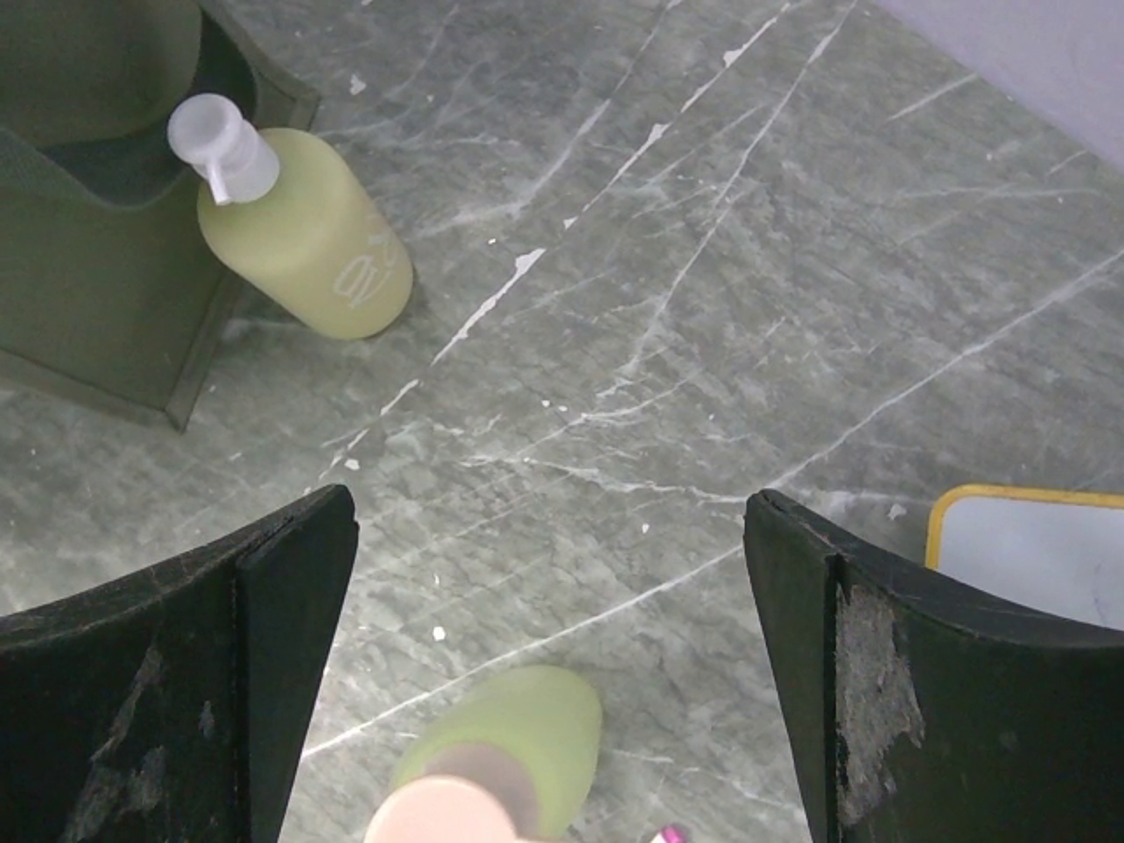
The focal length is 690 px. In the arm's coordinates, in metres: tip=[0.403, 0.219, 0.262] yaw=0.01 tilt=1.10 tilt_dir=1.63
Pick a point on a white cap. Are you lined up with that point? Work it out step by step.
White cap: at (213, 136)
Spot straight below the gripper: (605, 542)
Offset right in the picture ≈ -0.149 m
Offset up in the picture ≈ 0.152 m
Picture right, in the arm's axes = (cos(yaw), sin(yaw)) = (cos(0.01), sin(0.01)) = (1.000, 0.010)
Picture up, in the arm's axes = (-sin(yaw), cos(yaw)) = (-0.010, 1.000)
Move = offset right · picture right + offset up · picture up = -0.149 · (1.000, 0.010) + 0.152 · (-0.010, 1.000) = (-0.151, 0.151) m
New position = tip + move = (0.403, 0.219) + (-0.151, 0.151) = (0.252, 0.370) m
Distance to move = √((-0.151)² + 0.151²) = 0.214 m
Lined up (within 0.02 m)? 0.214 ≥ 0.02, so no
